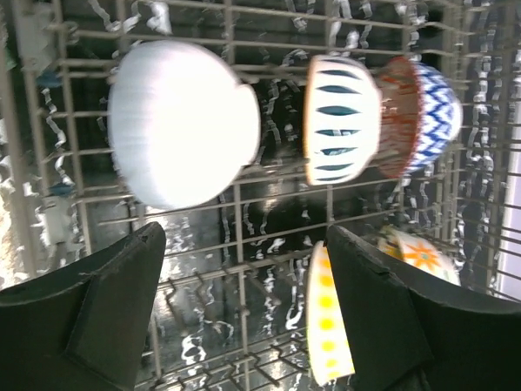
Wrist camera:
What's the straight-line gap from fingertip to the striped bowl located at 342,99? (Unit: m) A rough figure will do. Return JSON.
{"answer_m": 0.14}
